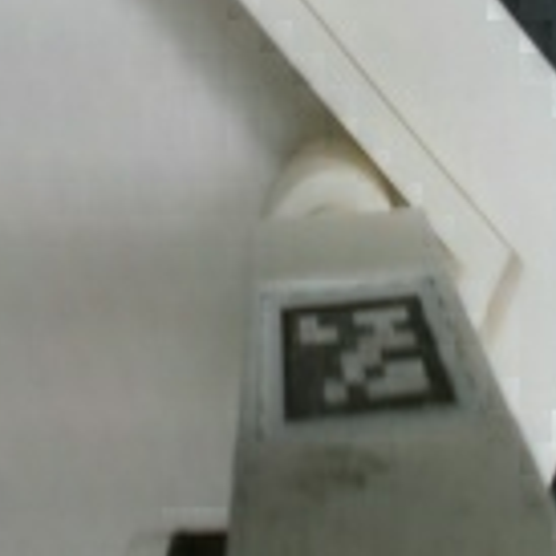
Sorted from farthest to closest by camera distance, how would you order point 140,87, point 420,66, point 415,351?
point 140,87
point 420,66
point 415,351

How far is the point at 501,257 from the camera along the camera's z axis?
12.3cm

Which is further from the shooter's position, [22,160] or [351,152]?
[22,160]

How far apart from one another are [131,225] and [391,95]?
0.07 m

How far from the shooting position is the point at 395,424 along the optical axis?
74 millimetres

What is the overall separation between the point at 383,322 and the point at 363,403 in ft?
0.04

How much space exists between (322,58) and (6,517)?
0.10 metres

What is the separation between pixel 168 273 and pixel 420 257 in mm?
74

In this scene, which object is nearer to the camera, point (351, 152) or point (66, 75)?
point (351, 152)

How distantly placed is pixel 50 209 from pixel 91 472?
3.8 cm

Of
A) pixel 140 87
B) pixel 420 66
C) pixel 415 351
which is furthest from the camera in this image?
pixel 140 87

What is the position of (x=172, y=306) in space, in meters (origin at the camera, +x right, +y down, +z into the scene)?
(-0.025, 0.004, 0.156)

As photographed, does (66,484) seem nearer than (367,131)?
No

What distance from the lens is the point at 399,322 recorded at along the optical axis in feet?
0.29

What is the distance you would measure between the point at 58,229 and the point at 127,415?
0.098 ft

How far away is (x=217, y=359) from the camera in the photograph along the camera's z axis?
0.518 feet

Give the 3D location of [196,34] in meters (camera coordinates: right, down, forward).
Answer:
(-0.018, -0.031, 0.146)

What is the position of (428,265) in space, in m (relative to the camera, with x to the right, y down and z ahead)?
(0.023, -0.001, 0.097)

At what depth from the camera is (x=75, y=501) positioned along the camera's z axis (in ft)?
0.54

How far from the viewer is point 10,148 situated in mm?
152

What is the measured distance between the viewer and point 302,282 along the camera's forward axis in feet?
0.32

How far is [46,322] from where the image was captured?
159 millimetres

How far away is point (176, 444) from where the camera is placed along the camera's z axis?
16.2cm
